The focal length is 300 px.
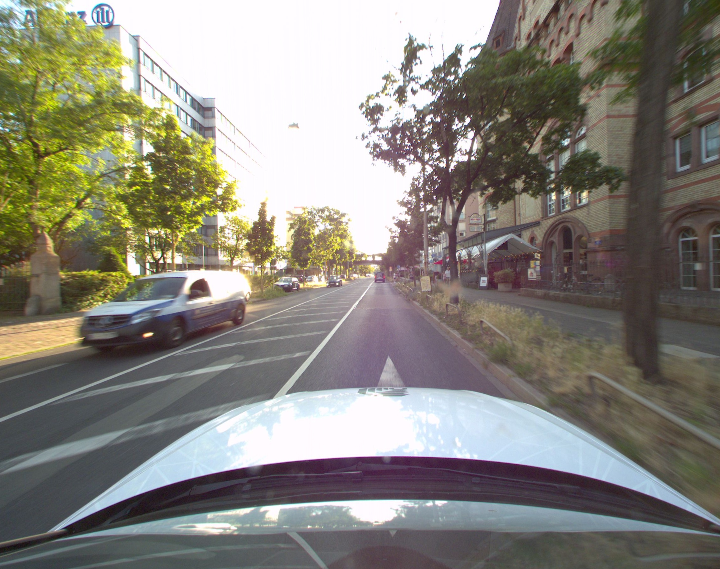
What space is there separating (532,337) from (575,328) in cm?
129

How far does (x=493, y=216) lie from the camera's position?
28854 mm

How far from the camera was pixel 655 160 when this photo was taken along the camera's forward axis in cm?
298

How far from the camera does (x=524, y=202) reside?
69.5 feet

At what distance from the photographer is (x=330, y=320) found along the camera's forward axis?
405 inches

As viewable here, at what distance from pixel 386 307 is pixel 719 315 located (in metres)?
10.5

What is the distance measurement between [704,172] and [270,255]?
24.4 meters

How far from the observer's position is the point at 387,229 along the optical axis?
81.2 ft

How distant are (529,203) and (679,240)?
30.5 feet

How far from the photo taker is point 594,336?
3897mm

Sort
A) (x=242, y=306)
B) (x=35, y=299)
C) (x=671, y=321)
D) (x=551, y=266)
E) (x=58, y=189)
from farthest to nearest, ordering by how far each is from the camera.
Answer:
(x=58, y=189) > (x=35, y=299) > (x=551, y=266) > (x=242, y=306) > (x=671, y=321)

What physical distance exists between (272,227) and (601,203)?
70.3 feet

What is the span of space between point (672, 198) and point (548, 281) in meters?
6.72

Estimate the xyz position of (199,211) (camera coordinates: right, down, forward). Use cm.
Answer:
(-753, -342, 1466)

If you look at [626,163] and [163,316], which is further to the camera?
[163,316]

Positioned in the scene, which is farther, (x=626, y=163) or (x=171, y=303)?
(x=171, y=303)

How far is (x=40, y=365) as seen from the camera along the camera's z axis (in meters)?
6.22

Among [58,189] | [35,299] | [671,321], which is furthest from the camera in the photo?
[58,189]

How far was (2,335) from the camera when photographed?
915 centimetres

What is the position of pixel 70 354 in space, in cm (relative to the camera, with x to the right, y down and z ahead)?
(-626, 149, 705)

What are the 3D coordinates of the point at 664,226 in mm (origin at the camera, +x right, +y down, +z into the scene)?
(13539, -2534, 12510)

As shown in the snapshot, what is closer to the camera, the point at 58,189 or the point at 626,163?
the point at 626,163

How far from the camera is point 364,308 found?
13.7 m
